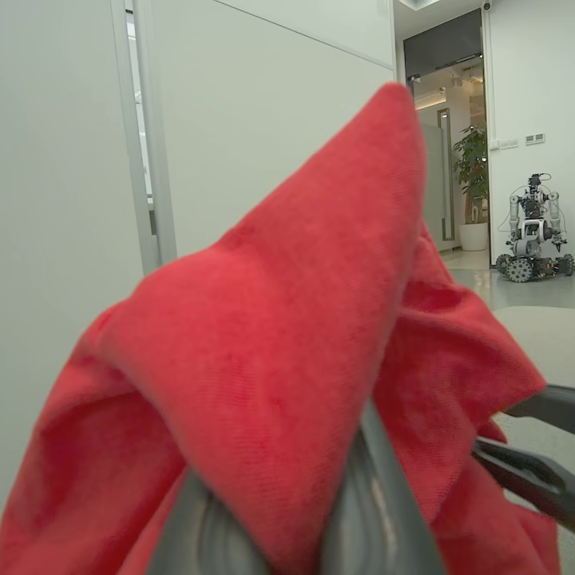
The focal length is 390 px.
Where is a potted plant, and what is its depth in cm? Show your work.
Location: (475, 160)
Edges: (469, 127), (473, 250)
Apparent size = √((473 − 469)² + (250 − 127)²) = 123 px
Real size ≈ 147.5 cm
Distance from the camera = focal length × real size ÷ apparent size = 390 × 147.5 ÷ 123 = 467.7 cm
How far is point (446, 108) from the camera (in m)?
4.726
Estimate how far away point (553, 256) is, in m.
3.400
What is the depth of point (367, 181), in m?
0.077
